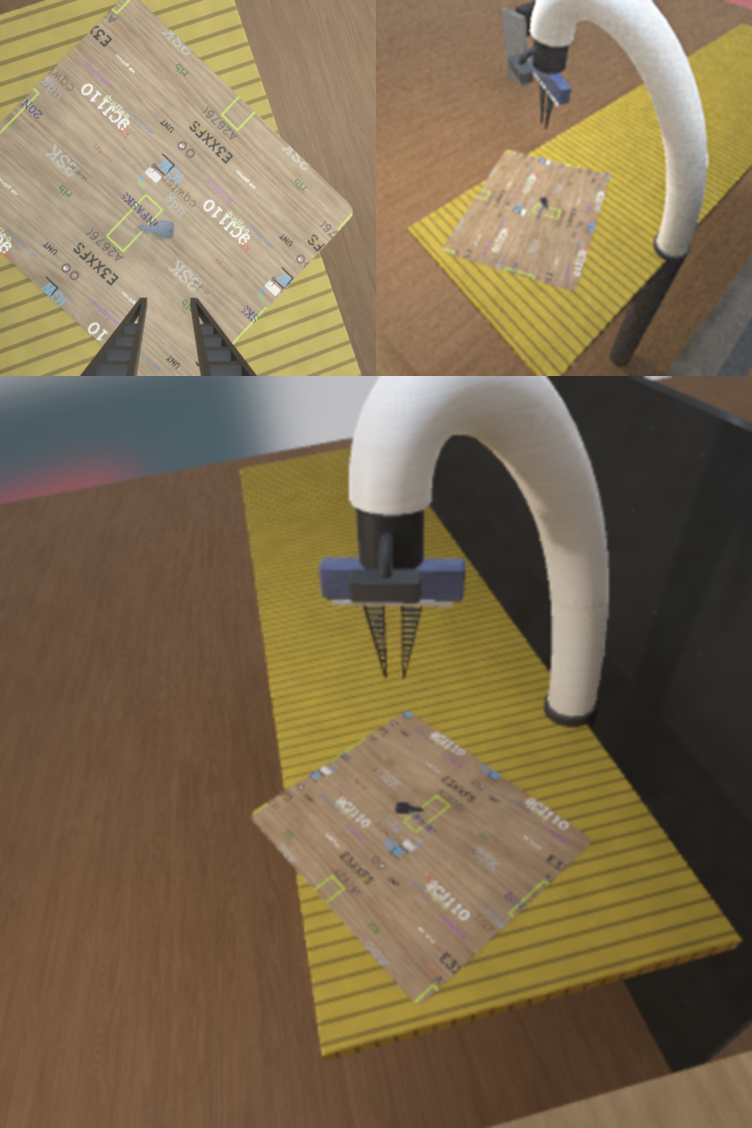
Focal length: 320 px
Depth check: which is nearer the camera, the key located at (160, 228) or the spot at pixel (346, 291)?

key located at (160, 228)

I'd like to know the distance between the key located at (160, 228) and the spot at pixel (333, 305). (Unit: cm)

24.6

the camera and the spot at pixel (62, 252) less than 70cm apart? Return a boolean.

True

What is the depth value of the spot at pixel (156, 176), in cm?

40.6

Camera distance of the spot at pixel (165, 205), in cm?

40.8

